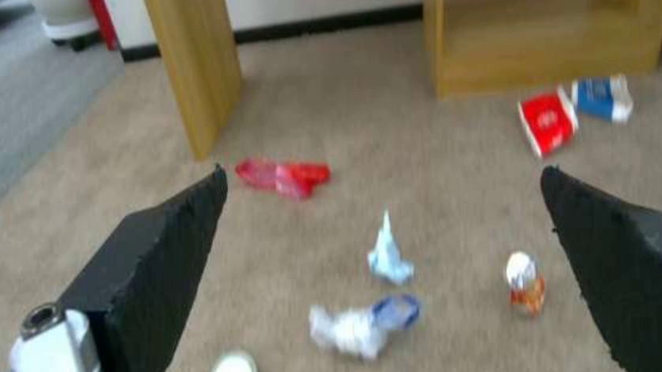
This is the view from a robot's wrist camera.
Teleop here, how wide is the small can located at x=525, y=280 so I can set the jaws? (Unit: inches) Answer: approximately 2.1 in
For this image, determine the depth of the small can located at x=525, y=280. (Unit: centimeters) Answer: approximately 59.6 cm
